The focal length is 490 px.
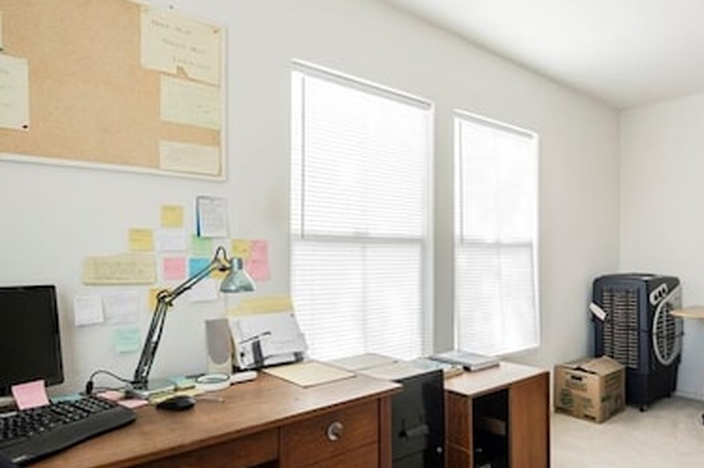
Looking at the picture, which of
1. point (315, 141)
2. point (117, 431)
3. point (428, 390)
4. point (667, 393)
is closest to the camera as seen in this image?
point (117, 431)

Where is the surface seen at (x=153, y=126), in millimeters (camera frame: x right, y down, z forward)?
(-739, -403, 1956)

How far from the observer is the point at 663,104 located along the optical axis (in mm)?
4178

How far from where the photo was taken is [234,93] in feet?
7.12

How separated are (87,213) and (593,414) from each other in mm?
3360

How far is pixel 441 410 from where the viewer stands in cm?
214

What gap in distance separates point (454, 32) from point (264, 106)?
4.83 feet

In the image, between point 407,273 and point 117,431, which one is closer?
point 117,431

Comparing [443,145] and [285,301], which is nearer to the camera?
[285,301]

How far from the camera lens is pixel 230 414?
4.83ft

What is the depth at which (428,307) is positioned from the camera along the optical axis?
291 centimetres

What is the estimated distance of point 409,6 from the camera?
275 centimetres

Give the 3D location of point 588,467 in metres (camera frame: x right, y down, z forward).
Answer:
(1.36, 1.33, 2.68)

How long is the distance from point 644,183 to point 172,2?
4045 mm

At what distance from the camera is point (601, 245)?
4200 millimetres

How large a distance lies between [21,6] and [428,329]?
2320 mm

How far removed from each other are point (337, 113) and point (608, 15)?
5.48 feet

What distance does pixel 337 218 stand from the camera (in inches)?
101

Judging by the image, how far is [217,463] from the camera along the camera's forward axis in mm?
1336

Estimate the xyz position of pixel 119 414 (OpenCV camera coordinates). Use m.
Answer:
(-0.63, 0.50, 1.40)

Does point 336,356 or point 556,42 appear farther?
point 556,42

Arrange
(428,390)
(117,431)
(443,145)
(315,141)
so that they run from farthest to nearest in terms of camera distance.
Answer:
(443,145)
(315,141)
(428,390)
(117,431)

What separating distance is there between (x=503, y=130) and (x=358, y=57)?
138 cm
